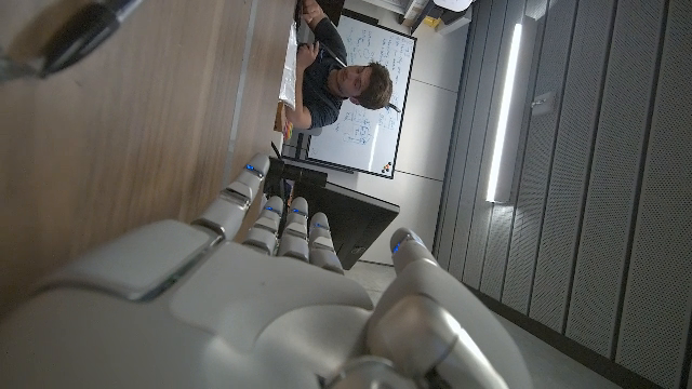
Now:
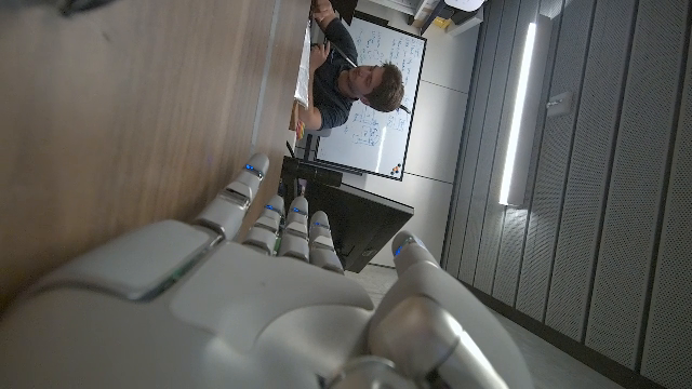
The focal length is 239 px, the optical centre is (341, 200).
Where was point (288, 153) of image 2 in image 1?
[273, 154]
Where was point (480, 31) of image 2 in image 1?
[469, 31]
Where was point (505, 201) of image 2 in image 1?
[492, 198]
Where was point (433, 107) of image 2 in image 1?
[423, 105]
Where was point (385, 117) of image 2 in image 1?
[376, 115]
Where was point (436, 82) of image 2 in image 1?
[426, 81]
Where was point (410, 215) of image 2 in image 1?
[396, 213]
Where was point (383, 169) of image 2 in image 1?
[374, 167]
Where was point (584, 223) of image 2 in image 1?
[565, 219]
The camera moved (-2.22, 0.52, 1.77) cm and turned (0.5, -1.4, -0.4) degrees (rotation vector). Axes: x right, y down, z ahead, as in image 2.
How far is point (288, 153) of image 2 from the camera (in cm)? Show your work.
In image 1: (273, 154)
Lens distortion: small
With the camera's turn undone = (273, 154) rotated by (-0.5, 1.4, 0.4) degrees = (280, 156)
Shift in x = 280 - 288 = -8 px, too small to triangulate
Estimated depth ≈ 80.8 cm
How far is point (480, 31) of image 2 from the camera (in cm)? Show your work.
In image 1: (469, 31)
Lens distortion: small, but non-square pixels can throw off triangulation
Estimated depth ≈ 237.1 cm
